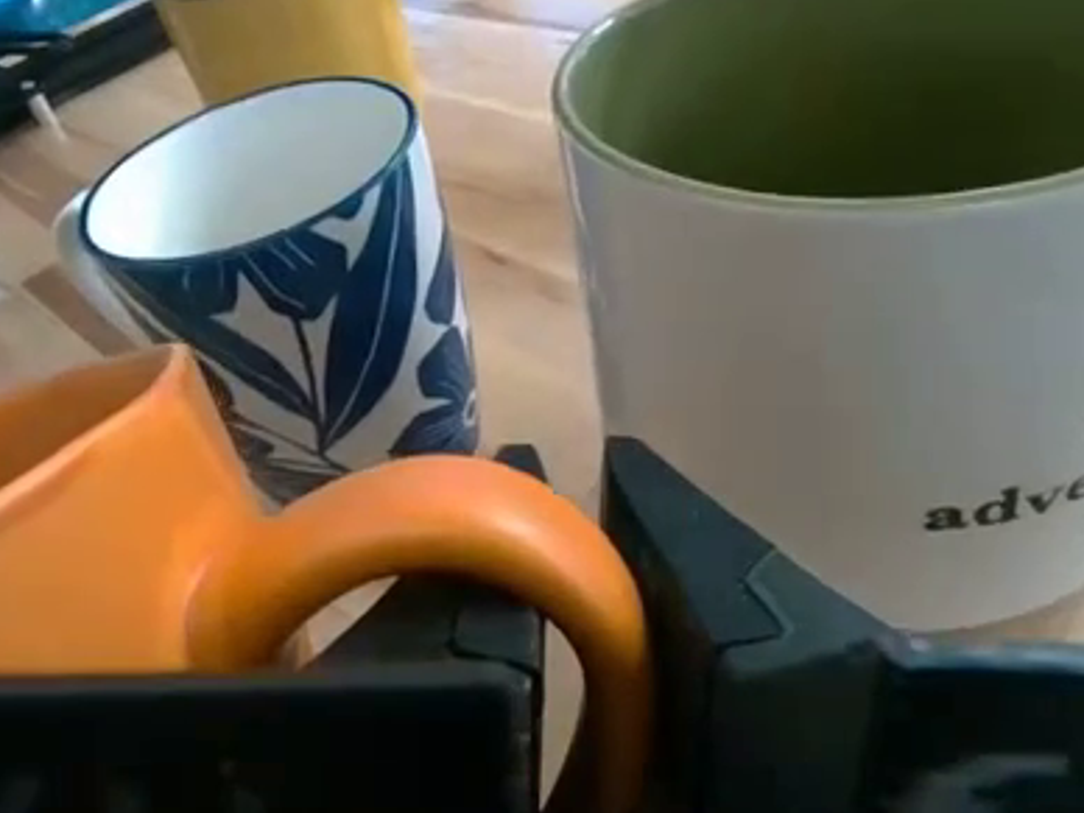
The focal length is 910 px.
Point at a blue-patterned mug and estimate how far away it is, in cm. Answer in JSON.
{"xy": [305, 185], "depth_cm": 24.8}
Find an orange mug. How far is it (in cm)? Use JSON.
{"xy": [46, 540], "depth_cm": 6.5}
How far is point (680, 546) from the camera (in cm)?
7.7
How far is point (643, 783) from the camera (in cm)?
7.4
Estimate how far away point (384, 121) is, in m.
0.231
